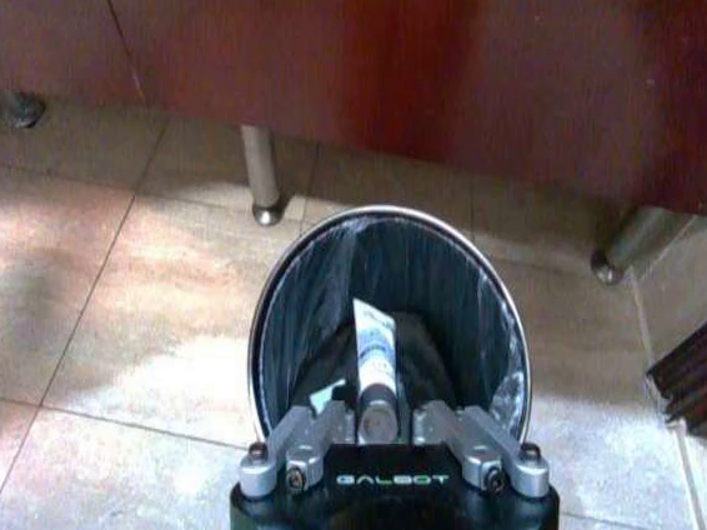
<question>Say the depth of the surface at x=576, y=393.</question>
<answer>24.2 inches.</answer>
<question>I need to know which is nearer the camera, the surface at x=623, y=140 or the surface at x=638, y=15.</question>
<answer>Should be the surface at x=638, y=15.</answer>
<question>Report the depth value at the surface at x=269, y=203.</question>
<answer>27.6 inches.</answer>
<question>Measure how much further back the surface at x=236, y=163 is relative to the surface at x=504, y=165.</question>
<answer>By about 10.2 inches.</answer>
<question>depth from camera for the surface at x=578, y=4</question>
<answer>I'd estimate 15.2 inches.</answer>
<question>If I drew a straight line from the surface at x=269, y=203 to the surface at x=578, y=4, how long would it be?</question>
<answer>approx 19.3 inches</answer>
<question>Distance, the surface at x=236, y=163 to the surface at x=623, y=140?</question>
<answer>Around 24.4 inches.</answer>
